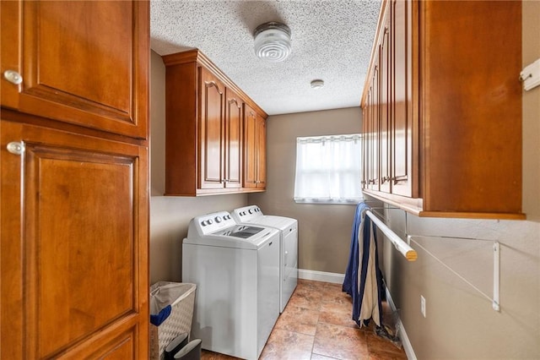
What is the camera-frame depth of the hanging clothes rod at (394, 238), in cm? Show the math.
Opposite edges: (366, 210), (415, 260)
Real size across the view ≈ 37.5 cm
Size in the image = √((415 − 366)² + (260 − 210)²) = 70 px
Focal length ≈ 230 px
Depth = focal length × real size / size in the image = 230 × 37.5 / 70 = 123.2 cm
